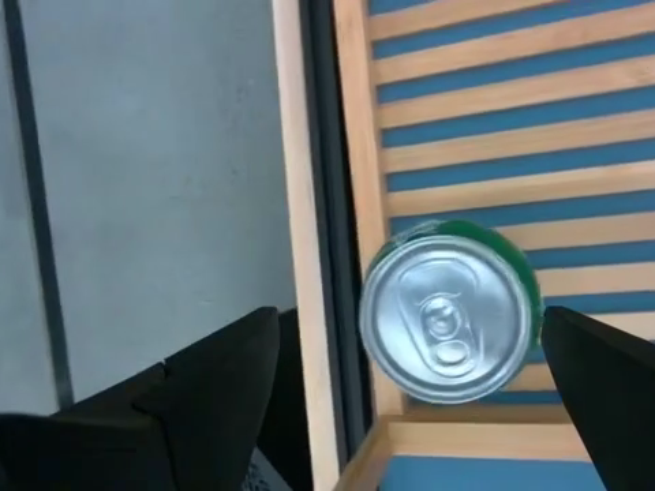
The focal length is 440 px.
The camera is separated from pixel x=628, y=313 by 0.217 m.
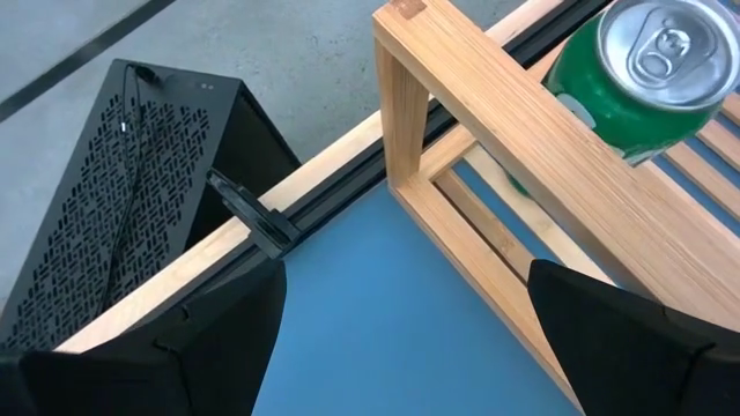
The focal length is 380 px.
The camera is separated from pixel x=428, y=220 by 0.240 m.
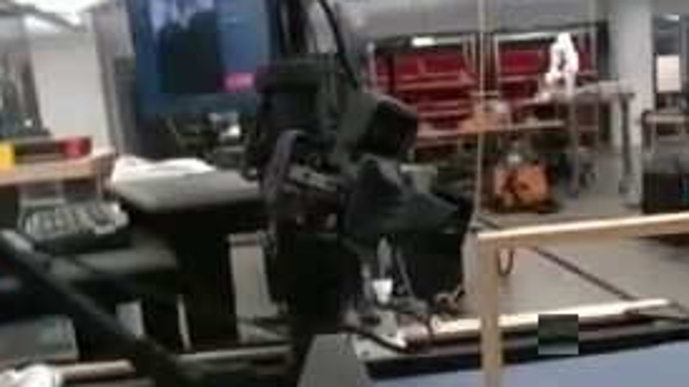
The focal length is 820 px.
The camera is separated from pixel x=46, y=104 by 4.100 m.
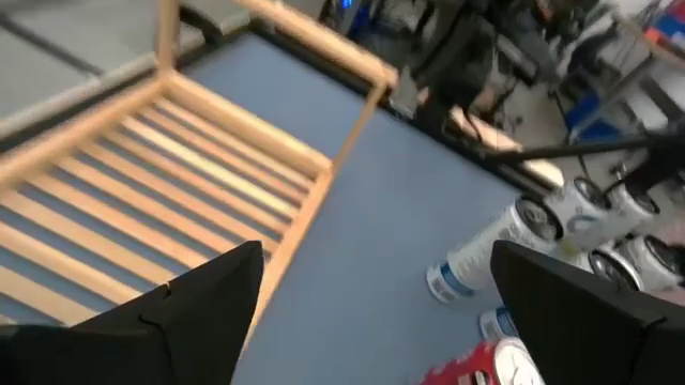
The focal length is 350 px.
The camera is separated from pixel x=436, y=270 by 0.415 m.
